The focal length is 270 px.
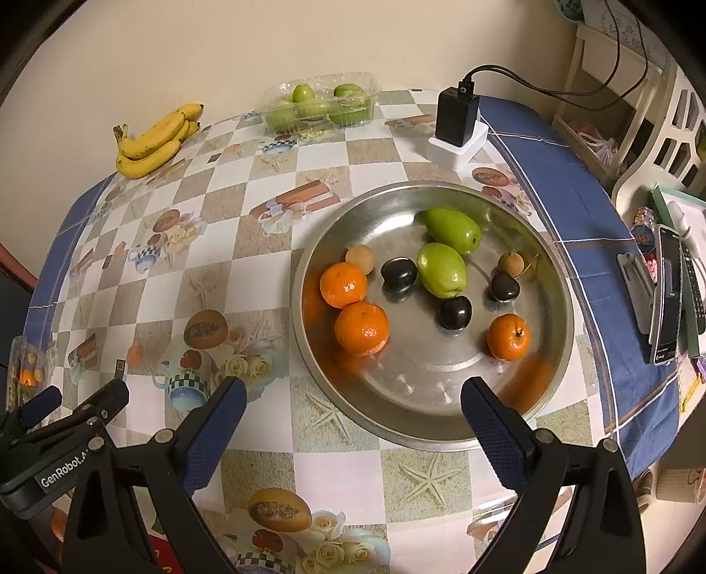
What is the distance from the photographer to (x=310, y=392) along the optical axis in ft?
0.668

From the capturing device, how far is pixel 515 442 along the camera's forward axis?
0.063 meters

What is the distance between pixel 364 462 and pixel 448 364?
10.0cm

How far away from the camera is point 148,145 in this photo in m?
0.342

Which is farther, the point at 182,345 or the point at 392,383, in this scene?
the point at 182,345

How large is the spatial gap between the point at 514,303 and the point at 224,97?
23.74 inches

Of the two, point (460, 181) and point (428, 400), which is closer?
point (428, 400)

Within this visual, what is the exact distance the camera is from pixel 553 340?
180 mm

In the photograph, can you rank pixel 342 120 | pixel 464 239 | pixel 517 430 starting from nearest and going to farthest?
pixel 517 430, pixel 464 239, pixel 342 120

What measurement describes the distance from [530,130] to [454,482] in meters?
0.547

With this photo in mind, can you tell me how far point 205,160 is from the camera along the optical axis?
1.166 ft

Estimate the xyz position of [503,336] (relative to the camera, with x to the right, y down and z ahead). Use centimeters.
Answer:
(11.4, 2.4, 18.1)

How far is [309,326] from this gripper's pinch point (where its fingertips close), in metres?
0.077

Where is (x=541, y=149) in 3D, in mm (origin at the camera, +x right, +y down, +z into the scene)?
(317, -259, 315)

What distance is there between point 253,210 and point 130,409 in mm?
269

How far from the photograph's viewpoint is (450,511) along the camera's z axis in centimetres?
15.0

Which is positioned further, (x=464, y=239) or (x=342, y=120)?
(x=342, y=120)

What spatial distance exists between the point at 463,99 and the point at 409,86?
273 millimetres

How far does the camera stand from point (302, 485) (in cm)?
17.1

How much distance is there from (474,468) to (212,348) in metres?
0.246

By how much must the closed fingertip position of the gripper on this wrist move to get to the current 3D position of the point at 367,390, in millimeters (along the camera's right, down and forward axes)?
(11, 28, 65)

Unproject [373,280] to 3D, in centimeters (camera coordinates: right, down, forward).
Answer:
(1.9, -2.0, 23.8)

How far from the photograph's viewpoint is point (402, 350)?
0.692ft

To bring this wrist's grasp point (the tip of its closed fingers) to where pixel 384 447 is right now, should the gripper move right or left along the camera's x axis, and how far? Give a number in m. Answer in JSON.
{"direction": "right", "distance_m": 0.023}

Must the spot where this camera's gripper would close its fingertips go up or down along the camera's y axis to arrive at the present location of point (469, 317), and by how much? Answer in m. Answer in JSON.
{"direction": "up", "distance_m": 0.026}

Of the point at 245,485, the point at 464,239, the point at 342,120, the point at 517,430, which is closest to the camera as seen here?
the point at 517,430

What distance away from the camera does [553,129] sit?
350 mm
